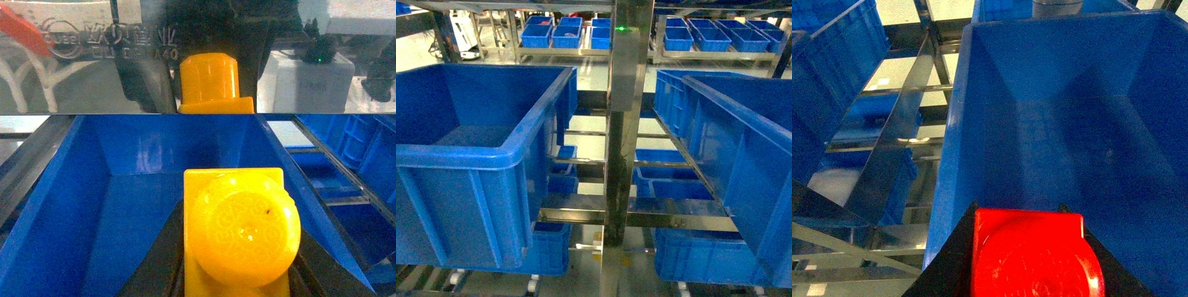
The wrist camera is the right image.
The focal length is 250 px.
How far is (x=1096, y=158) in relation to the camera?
1.421ft

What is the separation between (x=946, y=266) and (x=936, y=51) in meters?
0.931

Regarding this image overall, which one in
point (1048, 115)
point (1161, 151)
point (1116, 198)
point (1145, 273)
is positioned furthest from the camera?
point (1048, 115)

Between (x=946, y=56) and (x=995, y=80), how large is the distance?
1.616 feet

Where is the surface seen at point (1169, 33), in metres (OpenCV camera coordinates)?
(0.291, -0.200, 0.414)

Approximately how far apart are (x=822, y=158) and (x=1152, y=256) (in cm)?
59.6

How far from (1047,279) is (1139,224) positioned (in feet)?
1.146

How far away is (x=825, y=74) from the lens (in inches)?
20.14

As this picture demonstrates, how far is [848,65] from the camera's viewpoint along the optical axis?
1.989 ft

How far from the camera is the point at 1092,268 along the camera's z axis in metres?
0.061

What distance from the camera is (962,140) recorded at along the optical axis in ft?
0.833

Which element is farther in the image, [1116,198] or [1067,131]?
[1067,131]

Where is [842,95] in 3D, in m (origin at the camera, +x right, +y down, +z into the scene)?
(-0.351, -0.133, 0.567)

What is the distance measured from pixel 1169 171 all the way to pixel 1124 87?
21.3 cm

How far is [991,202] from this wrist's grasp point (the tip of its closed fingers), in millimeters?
292

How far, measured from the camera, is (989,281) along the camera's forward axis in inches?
2.44

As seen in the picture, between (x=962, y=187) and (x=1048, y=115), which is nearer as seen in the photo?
(x=962, y=187)

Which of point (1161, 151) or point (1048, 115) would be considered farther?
point (1048, 115)

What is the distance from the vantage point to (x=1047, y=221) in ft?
0.226

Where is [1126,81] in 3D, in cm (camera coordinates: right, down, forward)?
(27.7, -15.2, 52.3)

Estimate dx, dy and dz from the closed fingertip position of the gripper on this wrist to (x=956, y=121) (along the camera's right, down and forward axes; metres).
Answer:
(-0.051, -0.057, 0.166)

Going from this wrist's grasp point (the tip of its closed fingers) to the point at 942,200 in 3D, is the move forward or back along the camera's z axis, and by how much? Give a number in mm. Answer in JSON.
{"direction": "forward", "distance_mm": 101}

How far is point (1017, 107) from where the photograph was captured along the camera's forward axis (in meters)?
0.539

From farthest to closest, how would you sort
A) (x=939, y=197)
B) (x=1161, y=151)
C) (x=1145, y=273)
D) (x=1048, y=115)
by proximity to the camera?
(x=1048, y=115), (x=1161, y=151), (x=1145, y=273), (x=939, y=197)

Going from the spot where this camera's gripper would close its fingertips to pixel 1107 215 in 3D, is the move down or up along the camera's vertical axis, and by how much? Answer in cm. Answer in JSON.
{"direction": "down", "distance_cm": 6.7}

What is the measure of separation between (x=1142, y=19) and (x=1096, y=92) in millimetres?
151

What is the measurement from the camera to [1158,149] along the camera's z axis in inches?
17.23
